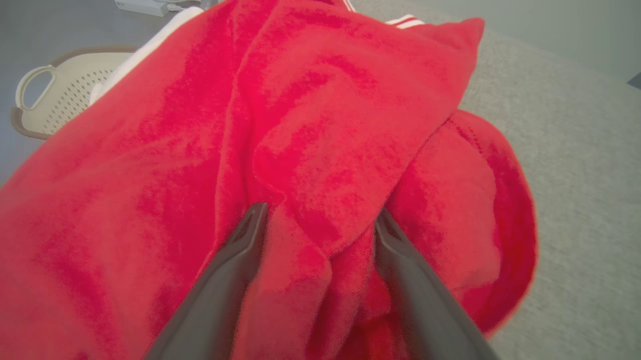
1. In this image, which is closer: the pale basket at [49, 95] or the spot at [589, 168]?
the spot at [589, 168]
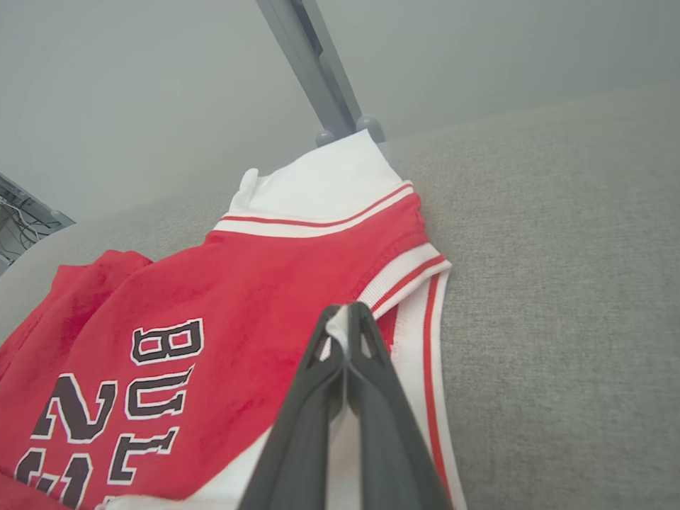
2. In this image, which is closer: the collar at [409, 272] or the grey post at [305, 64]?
the collar
